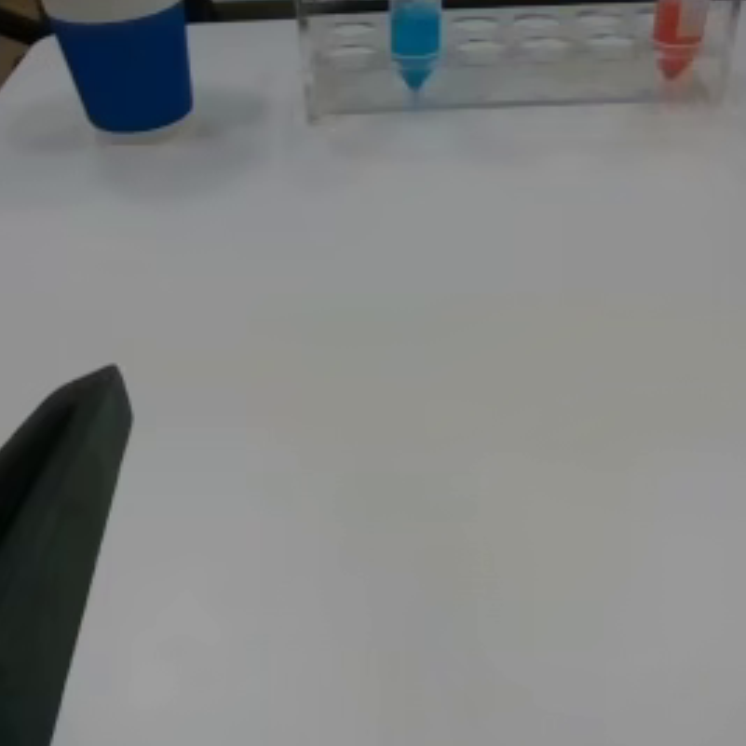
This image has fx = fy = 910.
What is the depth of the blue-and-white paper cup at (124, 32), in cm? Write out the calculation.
Actual size ≈ 6.5 cm
Opposite edges: (57, 38), (185, 28)
Size in pixels = √((185 - 57)² + (38 - 28)²) = 128 px
Distance from the camera = focal length · actual size / size in pixels = 910 · 6.5 / 128 = 46.2 cm
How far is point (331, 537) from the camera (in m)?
0.292
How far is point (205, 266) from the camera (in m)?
0.409
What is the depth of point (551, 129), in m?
0.494
